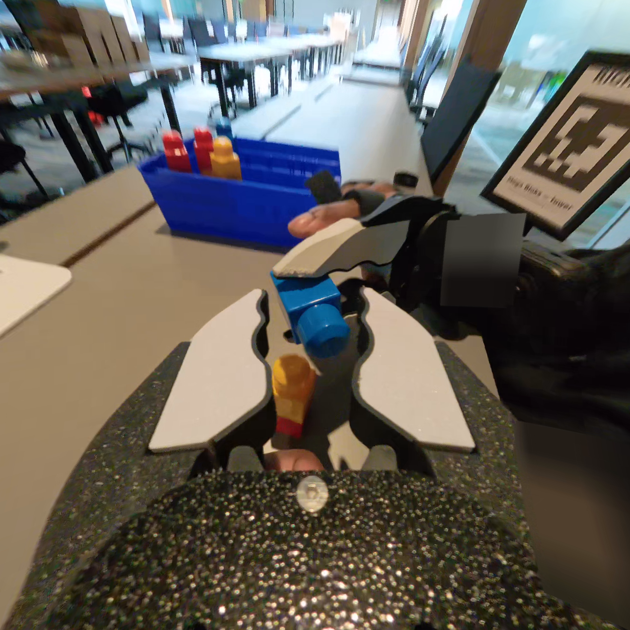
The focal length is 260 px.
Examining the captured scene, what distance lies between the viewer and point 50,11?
1.668 meters

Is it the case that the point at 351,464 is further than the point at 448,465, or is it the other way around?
the point at 351,464

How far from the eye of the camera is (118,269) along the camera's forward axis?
388 millimetres

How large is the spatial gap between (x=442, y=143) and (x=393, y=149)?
0.167 meters

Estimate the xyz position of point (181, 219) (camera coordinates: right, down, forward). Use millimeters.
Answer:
(-224, -160, 445)

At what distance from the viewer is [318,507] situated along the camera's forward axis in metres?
0.051

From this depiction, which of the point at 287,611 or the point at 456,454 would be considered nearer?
the point at 287,611

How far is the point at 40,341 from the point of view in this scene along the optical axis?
0.297m

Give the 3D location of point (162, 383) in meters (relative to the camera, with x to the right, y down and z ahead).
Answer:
(-0.044, 0.020, 0.076)

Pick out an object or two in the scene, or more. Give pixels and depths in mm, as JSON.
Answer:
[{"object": "red block", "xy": [289, 428], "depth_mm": 232}, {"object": "grey table", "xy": [102, 306], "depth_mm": 338}, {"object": "blue bin", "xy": [238, 211], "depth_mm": 410}, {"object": "white board", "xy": [27, 289], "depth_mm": 343}, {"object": "framed marker sign", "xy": [562, 143], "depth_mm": 582}, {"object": "yellow block", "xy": [294, 385], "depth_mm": 186}]

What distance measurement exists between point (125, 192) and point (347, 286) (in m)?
0.590

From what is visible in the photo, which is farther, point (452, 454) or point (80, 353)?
point (80, 353)

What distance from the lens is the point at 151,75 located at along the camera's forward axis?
2.080m

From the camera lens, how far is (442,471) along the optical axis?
2.28 inches

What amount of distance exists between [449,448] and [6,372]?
0.405 m

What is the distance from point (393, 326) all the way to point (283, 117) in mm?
1395

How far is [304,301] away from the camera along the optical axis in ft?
0.460

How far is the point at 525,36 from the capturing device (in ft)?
9.915
